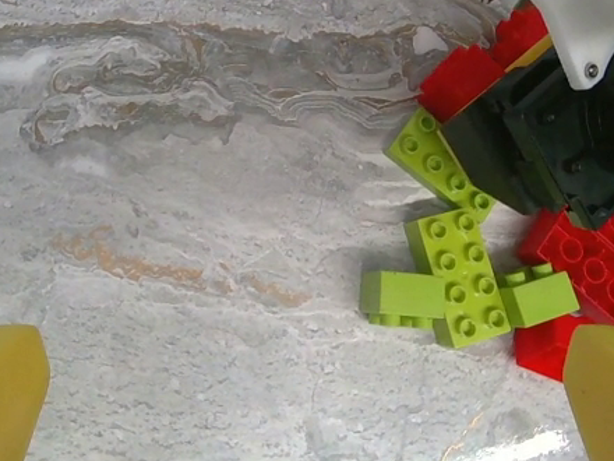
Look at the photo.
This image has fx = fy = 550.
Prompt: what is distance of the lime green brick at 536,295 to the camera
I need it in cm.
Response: 26.1 cm

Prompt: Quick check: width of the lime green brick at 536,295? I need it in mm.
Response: 34 mm

